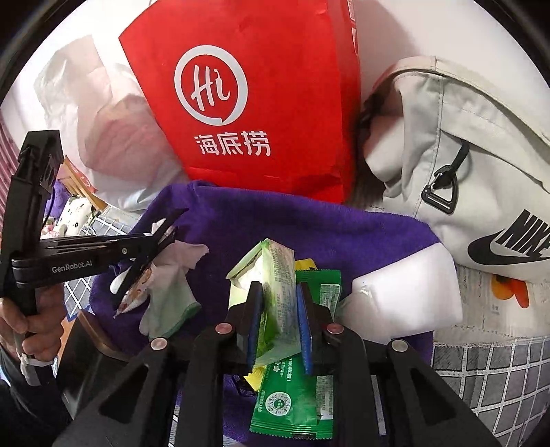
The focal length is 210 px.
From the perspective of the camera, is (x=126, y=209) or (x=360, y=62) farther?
(x=126, y=209)

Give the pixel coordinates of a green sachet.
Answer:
(296, 409)

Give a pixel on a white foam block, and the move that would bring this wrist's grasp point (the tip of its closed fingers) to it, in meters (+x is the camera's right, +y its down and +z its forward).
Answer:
[406, 292], offset (0.075, -0.001, -0.021)

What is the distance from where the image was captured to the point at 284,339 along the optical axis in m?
0.103

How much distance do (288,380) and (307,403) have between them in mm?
19

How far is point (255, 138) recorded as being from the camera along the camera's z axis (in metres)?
0.180

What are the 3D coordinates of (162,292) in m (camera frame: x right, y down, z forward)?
(-0.109, 0.054, 0.171)

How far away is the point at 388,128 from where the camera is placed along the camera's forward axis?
16.3cm

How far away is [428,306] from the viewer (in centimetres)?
9.4

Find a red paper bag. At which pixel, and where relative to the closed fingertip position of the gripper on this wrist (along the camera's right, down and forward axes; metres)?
[258, 103], offset (-0.018, -0.144, 0.020)

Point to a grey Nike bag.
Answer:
(464,155)

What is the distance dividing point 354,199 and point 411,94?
0.469 ft

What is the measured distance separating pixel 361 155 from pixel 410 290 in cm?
15.3

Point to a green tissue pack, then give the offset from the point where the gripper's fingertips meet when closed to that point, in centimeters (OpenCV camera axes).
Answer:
[275,268], offset (-0.3, -1.6, -0.5)

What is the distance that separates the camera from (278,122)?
159 millimetres

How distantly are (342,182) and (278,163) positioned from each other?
65 millimetres

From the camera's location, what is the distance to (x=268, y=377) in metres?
0.110

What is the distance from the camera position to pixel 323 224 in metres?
0.203

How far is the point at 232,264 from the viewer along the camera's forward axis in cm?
21.4

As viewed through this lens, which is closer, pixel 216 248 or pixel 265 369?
pixel 265 369

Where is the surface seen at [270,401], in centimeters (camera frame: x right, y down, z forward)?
(-0.6, 10.0, 9.8)

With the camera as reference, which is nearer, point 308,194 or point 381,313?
point 381,313
